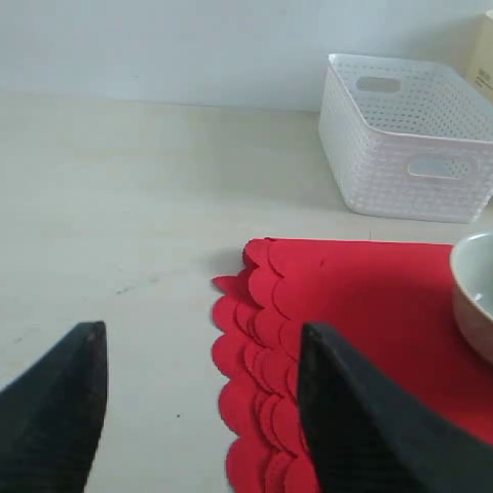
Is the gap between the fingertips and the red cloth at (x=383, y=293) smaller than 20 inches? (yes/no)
yes

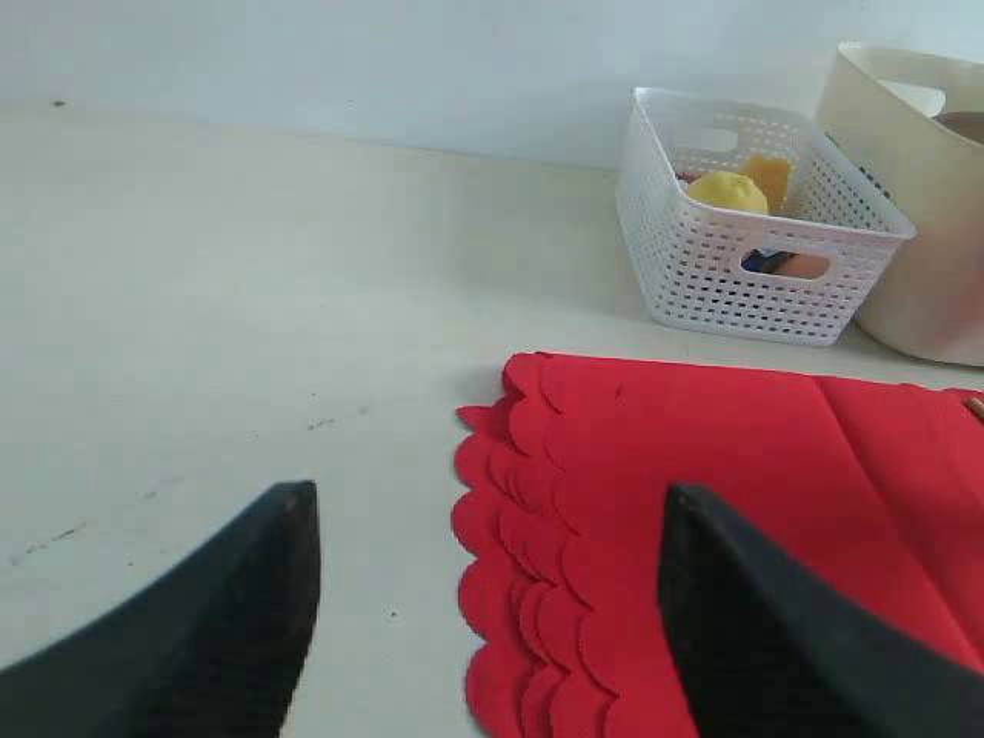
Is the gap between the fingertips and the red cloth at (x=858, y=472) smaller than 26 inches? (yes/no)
yes

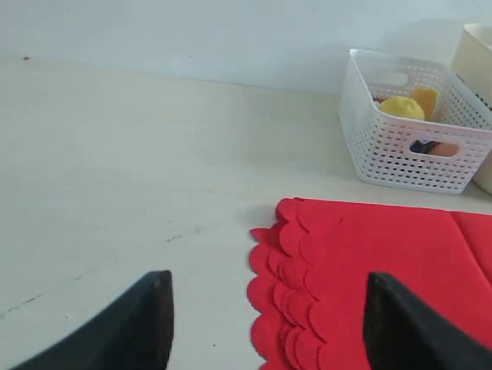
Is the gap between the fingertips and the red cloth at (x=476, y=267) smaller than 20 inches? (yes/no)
yes

